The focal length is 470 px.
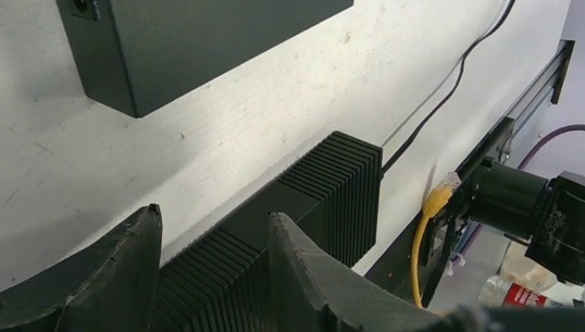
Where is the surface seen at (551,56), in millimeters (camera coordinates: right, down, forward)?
(314, -134, 618)

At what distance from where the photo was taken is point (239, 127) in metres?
0.187

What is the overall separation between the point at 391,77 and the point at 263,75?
0.118 meters

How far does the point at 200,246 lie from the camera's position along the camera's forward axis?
7.23 inches

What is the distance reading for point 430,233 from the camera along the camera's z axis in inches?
17.32

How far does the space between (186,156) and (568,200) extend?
37.4cm

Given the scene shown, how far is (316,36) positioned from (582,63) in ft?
1.983

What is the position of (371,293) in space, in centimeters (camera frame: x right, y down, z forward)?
(1.4, 2.2, 8.5)

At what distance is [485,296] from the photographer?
0.831m

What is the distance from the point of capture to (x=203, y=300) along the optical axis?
0.535 ft

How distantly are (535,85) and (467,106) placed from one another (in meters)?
0.237

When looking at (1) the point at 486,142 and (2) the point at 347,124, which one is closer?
(2) the point at 347,124

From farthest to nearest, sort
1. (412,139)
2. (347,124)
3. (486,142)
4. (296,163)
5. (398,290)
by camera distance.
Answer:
(486,142) → (398,290) → (412,139) → (347,124) → (296,163)

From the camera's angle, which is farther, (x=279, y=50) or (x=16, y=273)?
(x=279, y=50)

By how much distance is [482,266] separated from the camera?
751 millimetres

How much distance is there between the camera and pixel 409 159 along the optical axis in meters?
0.351

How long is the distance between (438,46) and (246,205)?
7.56 inches

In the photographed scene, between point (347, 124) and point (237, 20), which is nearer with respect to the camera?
point (237, 20)

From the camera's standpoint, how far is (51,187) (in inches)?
5.02

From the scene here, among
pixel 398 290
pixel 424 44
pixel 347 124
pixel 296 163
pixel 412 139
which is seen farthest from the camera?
pixel 398 290

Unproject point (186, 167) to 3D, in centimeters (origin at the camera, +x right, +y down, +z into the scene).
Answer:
(-3.9, 0.0, 17.0)

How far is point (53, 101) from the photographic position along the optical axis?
0.120 m

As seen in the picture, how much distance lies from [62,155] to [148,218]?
0.031 meters
